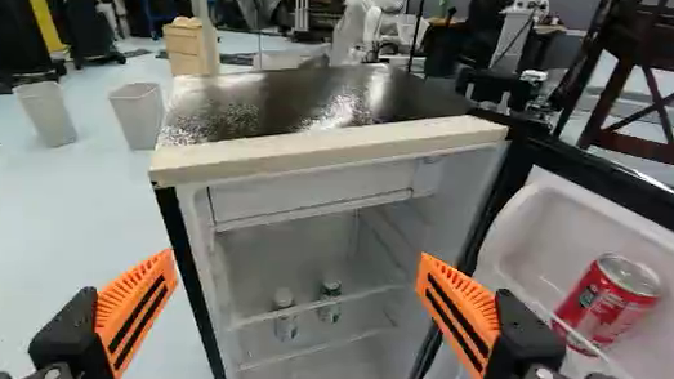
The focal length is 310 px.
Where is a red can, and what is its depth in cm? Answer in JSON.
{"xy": [607, 299], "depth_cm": 28.6}
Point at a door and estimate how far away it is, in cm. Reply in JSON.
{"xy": [545, 224], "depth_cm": 37.8}
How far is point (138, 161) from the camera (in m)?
1.994
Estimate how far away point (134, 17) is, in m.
6.475
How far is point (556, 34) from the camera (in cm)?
224.2
